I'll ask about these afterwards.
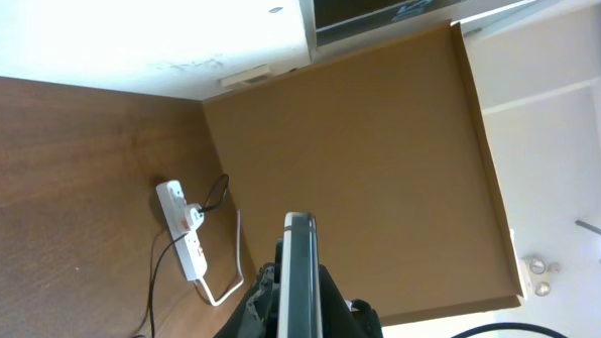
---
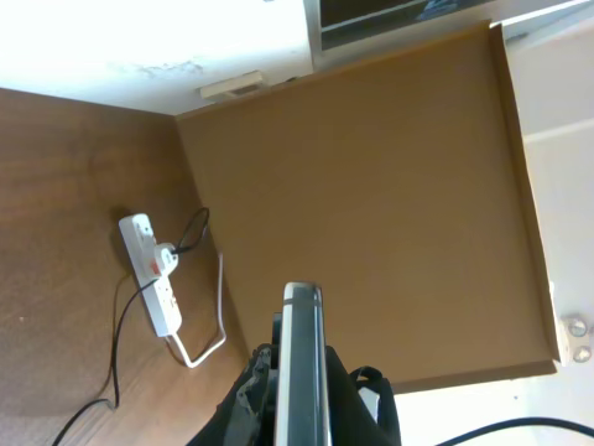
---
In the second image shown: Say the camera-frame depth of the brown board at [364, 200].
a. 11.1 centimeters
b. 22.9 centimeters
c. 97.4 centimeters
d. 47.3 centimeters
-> c. 97.4 centimeters
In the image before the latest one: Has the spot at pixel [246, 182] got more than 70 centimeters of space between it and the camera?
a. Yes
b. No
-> a. Yes
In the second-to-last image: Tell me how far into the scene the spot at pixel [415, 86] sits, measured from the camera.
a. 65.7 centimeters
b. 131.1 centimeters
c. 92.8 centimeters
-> c. 92.8 centimeters
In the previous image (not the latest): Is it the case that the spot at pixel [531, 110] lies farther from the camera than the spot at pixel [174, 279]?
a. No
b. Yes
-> b. Yes
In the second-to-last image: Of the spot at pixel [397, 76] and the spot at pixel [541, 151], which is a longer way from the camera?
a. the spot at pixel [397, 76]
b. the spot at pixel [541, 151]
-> b. the spot at pixel [541, 151]
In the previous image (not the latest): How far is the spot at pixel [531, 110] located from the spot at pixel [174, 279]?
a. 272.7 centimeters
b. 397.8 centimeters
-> a. 272.7 centimeters
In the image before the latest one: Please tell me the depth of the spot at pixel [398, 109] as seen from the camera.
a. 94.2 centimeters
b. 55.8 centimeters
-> a. 94.2 centimeters
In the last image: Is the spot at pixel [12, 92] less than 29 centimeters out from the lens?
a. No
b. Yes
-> a. No
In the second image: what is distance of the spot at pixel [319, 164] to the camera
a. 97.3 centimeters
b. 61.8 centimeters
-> a. 97.3 centimeters
